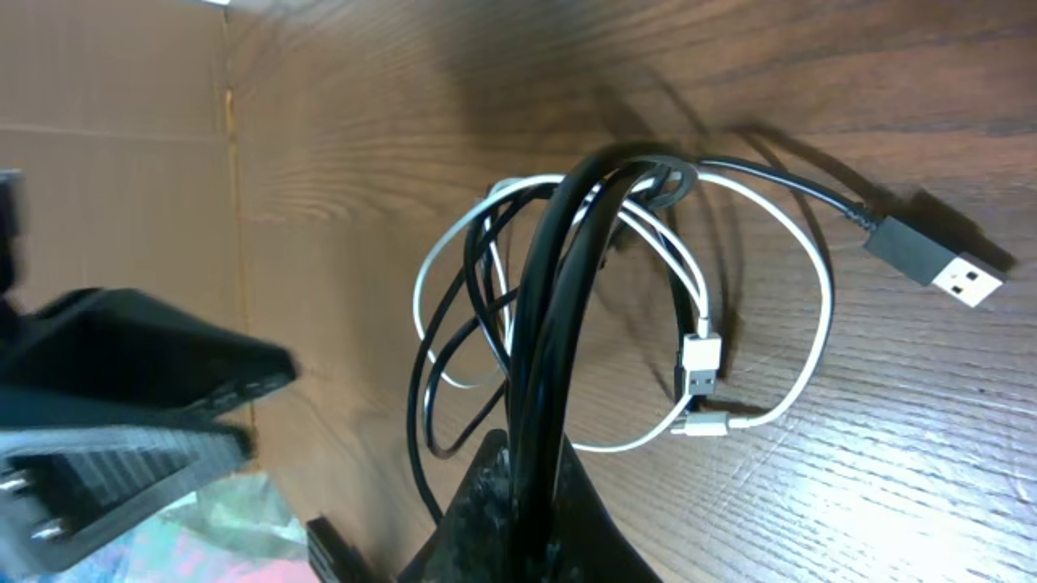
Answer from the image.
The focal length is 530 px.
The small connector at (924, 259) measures 0.5 inches across.
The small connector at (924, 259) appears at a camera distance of 6.1 inches.
